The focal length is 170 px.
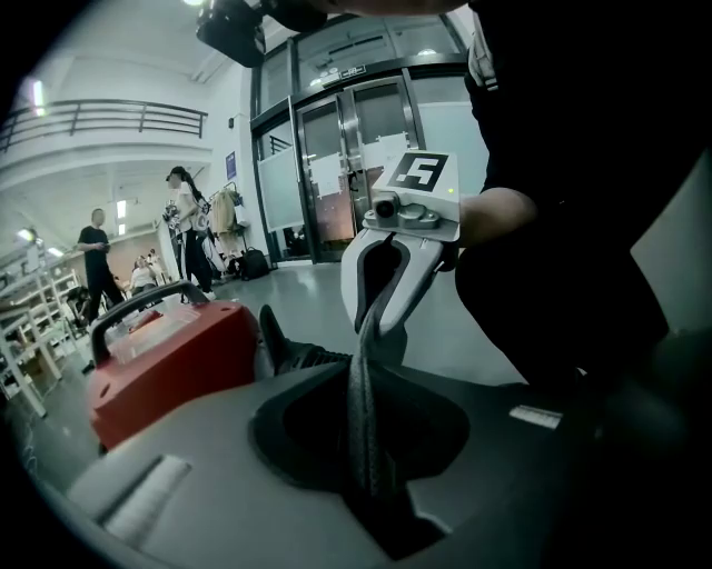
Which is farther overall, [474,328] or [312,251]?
[312,251]

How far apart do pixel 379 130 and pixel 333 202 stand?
0.991m

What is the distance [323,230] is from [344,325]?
63.12 inches

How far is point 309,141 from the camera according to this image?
1729mm

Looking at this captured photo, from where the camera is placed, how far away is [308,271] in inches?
77.13

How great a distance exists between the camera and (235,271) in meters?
2.124

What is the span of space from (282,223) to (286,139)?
4.085 feet

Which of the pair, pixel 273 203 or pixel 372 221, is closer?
pixel 372 221

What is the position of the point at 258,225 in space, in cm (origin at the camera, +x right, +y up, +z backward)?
(-146.1, 85.6, -225.8)

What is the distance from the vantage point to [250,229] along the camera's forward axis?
2148mm

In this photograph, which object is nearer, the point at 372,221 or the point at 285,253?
the point at 372,221

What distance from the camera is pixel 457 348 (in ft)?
1.878

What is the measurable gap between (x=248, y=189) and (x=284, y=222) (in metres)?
0.746

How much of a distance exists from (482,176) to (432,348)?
1.825 meters

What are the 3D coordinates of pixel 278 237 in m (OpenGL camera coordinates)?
(-1.219, 0.705, -2.477)

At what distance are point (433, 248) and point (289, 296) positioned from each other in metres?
1.320

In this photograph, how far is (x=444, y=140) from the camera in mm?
1303

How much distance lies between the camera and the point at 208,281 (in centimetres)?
136.8

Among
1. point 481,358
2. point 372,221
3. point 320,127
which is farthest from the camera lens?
point 320,127

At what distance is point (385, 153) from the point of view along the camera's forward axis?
1.538 m

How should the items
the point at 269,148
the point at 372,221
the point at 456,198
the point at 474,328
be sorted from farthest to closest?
1. the point at 269,148
2. the point at 474,328
3. the point at 372,221
4. the point at 456,198

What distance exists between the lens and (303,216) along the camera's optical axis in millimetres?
2069

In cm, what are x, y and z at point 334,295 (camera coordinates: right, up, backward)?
(-15.9, -9.7, -122.1)
